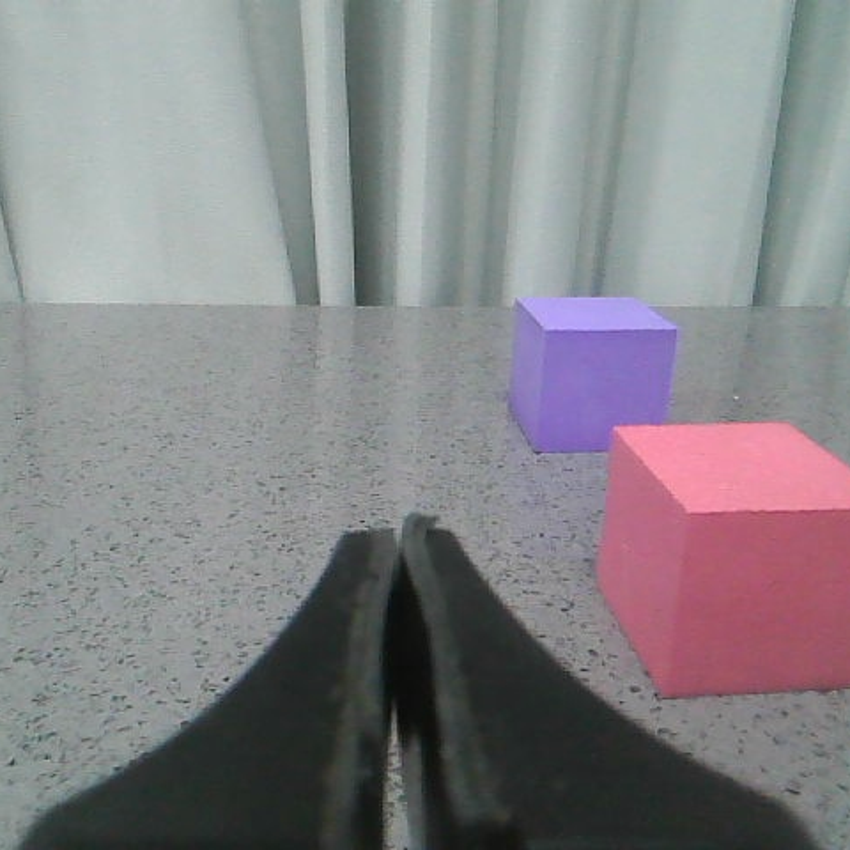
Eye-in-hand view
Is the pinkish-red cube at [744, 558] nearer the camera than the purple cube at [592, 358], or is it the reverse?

The pinkish-red cube

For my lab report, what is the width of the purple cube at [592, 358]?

7.8 centimetres

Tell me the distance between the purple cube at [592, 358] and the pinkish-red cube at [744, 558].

16.7 centimetres

